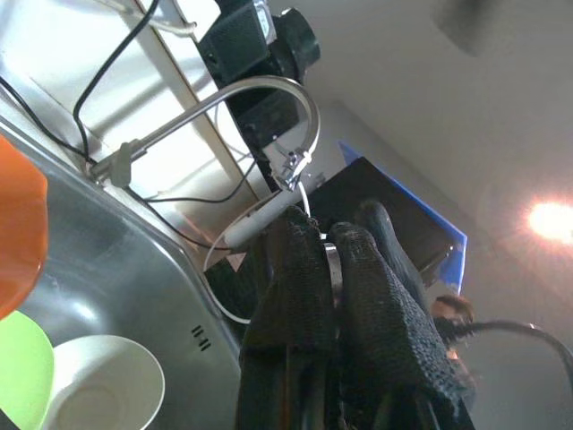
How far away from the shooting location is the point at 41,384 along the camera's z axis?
1.316 ft

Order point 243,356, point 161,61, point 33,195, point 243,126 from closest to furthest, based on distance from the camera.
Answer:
point 243,356, point 33,195, point 161,61, point 243,126

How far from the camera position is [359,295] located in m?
0.067

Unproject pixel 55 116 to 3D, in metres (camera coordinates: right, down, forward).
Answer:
(-0.315, -0.132, 0.478)

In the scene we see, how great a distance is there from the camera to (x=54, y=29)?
16.36 inches

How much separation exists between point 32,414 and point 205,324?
0.292 m

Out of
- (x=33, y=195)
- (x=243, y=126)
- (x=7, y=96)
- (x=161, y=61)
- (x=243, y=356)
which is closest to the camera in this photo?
(x=243, y=356)

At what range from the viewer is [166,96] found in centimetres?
56.5

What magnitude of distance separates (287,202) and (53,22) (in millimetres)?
504

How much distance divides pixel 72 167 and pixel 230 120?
0.863 ft

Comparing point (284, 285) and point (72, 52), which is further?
point (72, 52)

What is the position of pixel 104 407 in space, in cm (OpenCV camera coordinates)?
(-24.2, 25.3, 46.4)

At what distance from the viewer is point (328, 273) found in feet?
0.247

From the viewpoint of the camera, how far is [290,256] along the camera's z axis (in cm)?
7.6

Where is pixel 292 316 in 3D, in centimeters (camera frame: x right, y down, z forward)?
(0.1, 1.8, 6.3)

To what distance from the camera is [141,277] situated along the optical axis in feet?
2.047

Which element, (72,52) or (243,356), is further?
(72,52)

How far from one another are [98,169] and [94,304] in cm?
23.1

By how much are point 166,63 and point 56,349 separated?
41.7cm

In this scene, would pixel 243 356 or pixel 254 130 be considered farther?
pixel 254 130

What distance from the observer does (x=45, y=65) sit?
0.437 m

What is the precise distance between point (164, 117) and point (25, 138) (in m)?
0.223

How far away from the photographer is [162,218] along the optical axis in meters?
0.745
